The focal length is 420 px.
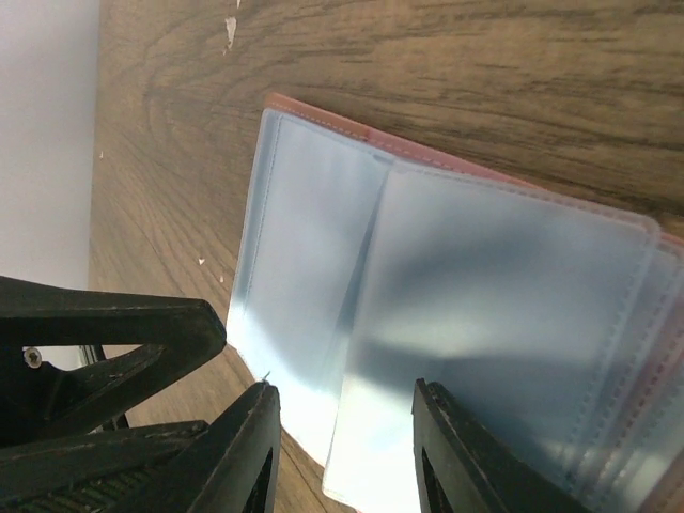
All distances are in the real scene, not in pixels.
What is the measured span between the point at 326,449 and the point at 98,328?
0.08 m

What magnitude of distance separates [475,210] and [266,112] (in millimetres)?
85

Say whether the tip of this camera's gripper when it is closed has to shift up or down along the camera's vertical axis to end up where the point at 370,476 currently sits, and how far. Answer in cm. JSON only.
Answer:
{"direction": "down", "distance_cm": 2.8}

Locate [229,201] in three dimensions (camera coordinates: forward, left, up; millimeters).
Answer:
(195, 52, 26)

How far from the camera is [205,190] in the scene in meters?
0.22

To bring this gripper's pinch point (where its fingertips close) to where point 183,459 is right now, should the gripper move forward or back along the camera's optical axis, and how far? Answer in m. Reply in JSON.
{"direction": "back", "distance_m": 0.035}

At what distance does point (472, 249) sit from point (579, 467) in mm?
46

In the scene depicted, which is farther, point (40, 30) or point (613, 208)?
point (40, 30)

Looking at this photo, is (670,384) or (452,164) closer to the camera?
(670,384)

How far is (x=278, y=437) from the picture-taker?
10.2 cm

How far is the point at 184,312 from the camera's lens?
3.91 inches

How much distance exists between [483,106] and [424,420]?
6.9cm

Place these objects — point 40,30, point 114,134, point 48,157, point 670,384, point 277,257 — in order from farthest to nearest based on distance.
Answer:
point 48,157, point 40,30, point 114,134, point 277,257, point 670,384

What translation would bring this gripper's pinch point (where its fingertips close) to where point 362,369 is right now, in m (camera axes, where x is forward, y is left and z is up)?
(0.019, -0.005, 0.003)

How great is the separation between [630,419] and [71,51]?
606 mm

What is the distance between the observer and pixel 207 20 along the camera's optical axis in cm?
21.0

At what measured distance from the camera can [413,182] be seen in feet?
0.33

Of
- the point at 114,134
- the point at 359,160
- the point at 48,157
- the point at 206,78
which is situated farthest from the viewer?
the point at 48,157

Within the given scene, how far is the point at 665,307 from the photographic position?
0.216 ft

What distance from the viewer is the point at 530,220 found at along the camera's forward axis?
0.08 m

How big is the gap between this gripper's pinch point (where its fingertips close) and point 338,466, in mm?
41

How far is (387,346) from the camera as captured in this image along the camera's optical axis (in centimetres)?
10.8

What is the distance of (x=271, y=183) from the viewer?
14.3cm

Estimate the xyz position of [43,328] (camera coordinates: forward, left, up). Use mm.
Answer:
(92, 66, -16)

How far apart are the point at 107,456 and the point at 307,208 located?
8.3 centimetres

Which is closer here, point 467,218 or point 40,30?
point 467,218

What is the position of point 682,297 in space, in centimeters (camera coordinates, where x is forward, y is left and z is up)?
(6.4, -5.3, -0.6)
